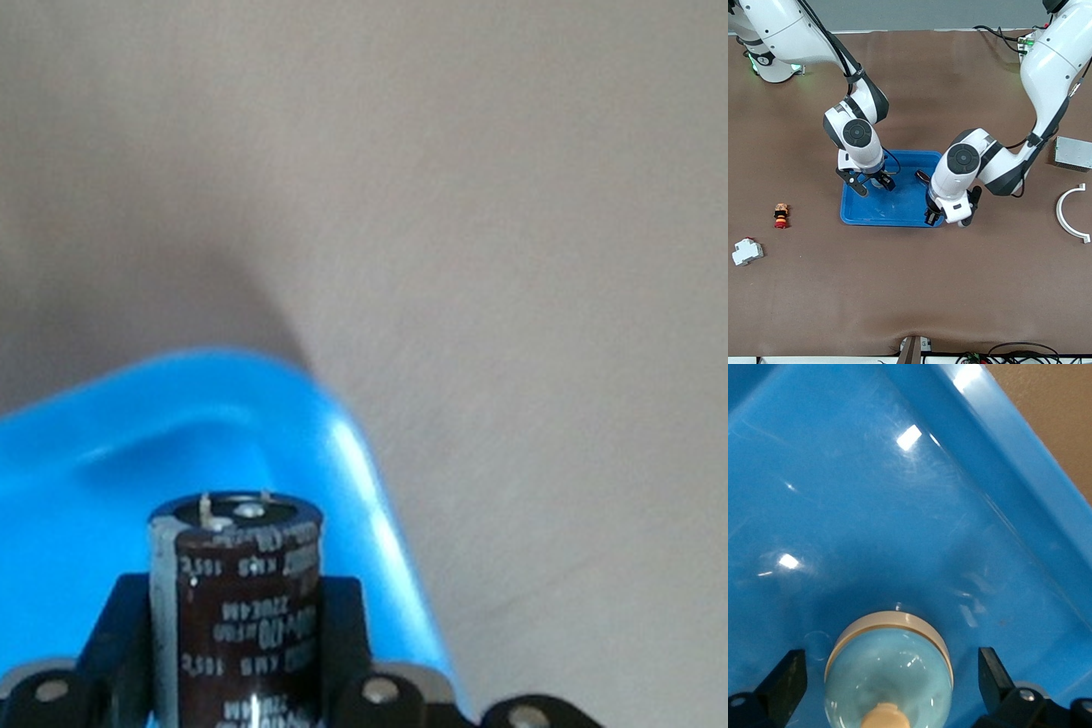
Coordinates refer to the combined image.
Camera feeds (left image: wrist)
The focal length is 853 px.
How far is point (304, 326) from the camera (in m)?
0.202
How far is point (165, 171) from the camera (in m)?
0.190
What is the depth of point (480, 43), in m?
0.190
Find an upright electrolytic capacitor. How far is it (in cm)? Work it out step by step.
Position in the image: (234, 641)
Opposite edges: (155, 652), (320, 651)
Apparent size = sqrt((320 - 155)^2 + (652 - 651)^2) = 165 px
True size ≈ 2.7 cm
Distance from the camera = focal length * true size / apparent size = 853 * 2.7 / 165 = 14.0 cm
